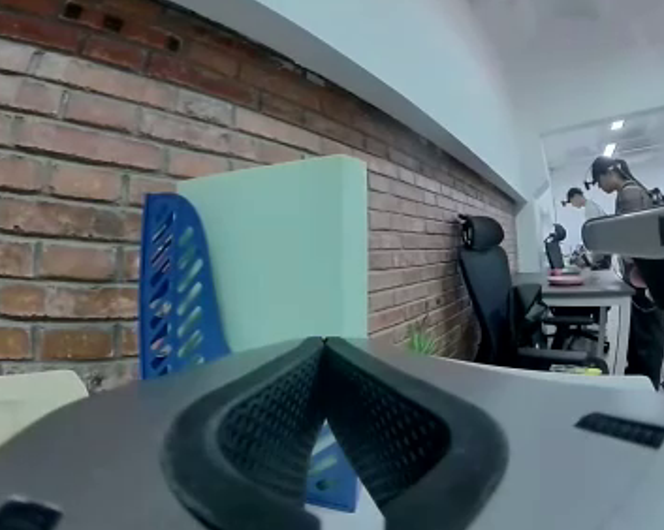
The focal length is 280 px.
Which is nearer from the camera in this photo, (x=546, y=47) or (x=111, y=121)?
(x=111, y=121)

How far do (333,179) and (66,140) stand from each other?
1.325 feet

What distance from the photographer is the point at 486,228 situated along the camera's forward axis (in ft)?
3.91

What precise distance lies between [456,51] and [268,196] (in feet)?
4.79

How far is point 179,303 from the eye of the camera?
27.2 centimetres

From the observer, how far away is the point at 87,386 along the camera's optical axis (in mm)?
338

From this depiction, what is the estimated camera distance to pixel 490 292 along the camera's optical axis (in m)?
1.14

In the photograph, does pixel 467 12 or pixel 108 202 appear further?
pixel 467 12

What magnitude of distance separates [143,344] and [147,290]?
6.5 centimetres

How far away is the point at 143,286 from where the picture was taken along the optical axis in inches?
11.38

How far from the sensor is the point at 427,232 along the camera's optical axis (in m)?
1.06

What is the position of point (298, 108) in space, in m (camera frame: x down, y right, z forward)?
(-0.365, -0.080, 0.593)

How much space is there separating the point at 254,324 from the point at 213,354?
53mm

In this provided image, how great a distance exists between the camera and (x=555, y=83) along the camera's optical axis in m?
2.08

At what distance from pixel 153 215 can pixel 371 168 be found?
0.65 metres

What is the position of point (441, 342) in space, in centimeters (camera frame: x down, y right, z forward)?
(33.2, 44.4, 115.2)

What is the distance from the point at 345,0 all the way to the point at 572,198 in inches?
133.58

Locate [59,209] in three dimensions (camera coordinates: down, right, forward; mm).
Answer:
(-57, -381, 299)

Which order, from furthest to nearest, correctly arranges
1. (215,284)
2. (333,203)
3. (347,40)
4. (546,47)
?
(546,47)
(347,40)
(215,284)
(333,203)

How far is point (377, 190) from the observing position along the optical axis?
821 mm

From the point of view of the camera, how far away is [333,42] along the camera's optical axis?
0.47 meters

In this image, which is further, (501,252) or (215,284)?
(501,252)

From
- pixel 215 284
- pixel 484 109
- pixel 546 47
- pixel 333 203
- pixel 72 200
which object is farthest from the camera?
pixel 546 47
